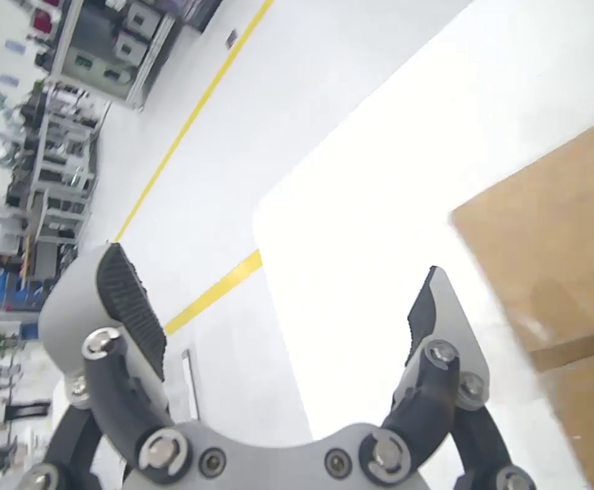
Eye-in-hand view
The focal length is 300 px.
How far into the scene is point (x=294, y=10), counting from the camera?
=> Point (x=294, y=10) sits about 1.66 m away.
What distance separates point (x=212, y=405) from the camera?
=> I'd say 1.69 m.
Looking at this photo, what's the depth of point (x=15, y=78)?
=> 4.34 m, roughly.
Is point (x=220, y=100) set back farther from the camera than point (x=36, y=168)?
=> no
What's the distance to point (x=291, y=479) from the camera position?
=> Maybe 0.05 m.
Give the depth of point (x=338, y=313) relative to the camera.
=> Looks like 0.50 m.
